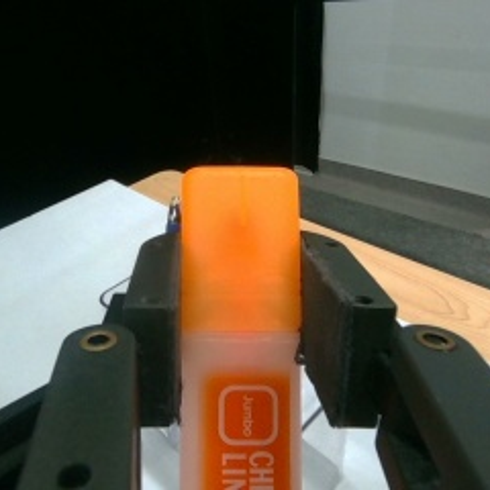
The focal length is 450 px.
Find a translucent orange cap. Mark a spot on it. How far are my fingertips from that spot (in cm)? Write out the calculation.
Where the fingertips would meet: at (234, 270), depth ≈ 11.2 cm
Translucent orange cap: at (239, 199), depth ≈ 9.4 cm
Forward = object depth − fingertip depth = 9.4 − 11.2 = -1.8 cm
Right of the fingertips ≈ 0.0 cm
Down from the fingertips ≈ -1.6 cm
Total distance = √(forward² + right² + down²) = √((-1.8)² + 0.0² + (-1.6)²) = 2.4 cm
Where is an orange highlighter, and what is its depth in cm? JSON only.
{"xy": [239, 313], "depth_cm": 9.1}
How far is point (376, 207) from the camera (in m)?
1.68
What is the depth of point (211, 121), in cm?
139.2
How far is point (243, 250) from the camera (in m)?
0.09
